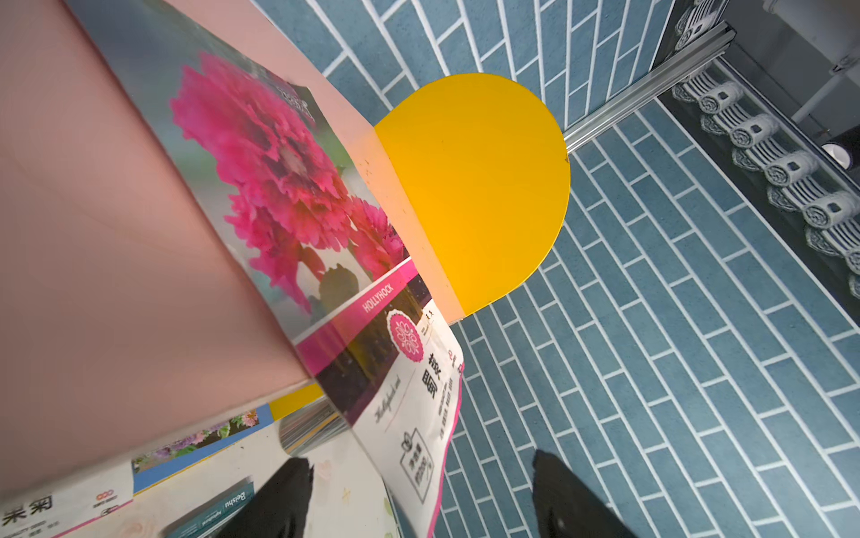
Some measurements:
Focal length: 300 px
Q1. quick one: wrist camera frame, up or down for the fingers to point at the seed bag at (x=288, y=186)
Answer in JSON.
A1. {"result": "up"}

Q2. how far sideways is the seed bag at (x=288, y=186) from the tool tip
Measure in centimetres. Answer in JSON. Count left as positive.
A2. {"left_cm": 5}

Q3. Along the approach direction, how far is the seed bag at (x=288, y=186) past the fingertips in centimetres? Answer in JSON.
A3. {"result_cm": 6}

